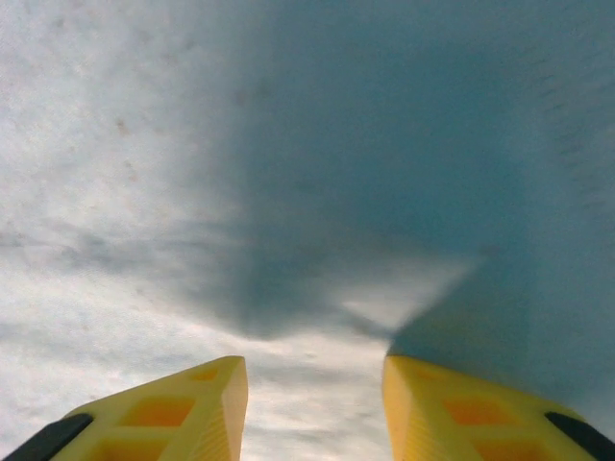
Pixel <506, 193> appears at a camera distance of 71 millimetres.
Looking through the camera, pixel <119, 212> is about 110 millimetres away.
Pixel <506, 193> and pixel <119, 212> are 101 millimetres apart.
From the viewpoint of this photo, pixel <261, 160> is 87 millimetres away.
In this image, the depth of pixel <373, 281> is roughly 87 millimetres.
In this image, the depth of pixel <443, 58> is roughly 67 millimetres.
